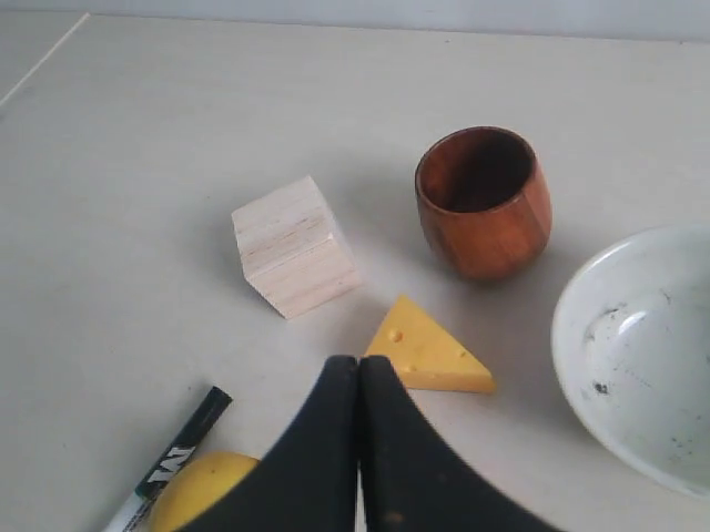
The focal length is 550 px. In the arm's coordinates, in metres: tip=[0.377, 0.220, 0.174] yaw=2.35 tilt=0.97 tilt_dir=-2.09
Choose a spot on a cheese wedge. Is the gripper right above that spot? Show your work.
Cheese wedge: pixel (427, 357)
Spot straight below the gripper: (492, 512)
Error right in the picture ≈ -0.022 m
Error up in the picture ≈ 0.074 m
Picture right, in the arm's axes = (cos(yaw), sin(yaw)) = (cos(2.35), sin(2.35)) = (-0.703, 0.711)
Picture up, in the arm's axes = (-sin(yaw), cos(yaw)) = (-0.711, -0.703)
Move = error right × picture right + error up × picture up = -0.022 × (-0.703, 0.711) + 0.074 × (-0.711, -0.703) = (-0.037, -0.068) m
Goal = tip + move = (0.377, 0.220) + (-0.037, -0.068) = (0.340, 0.152) m
Length of the move = √((-0.037)² + (-0.068)²) = 0.077 m
Lined up (within 0.02 m)? 0.077 ≥ 0.02, so no
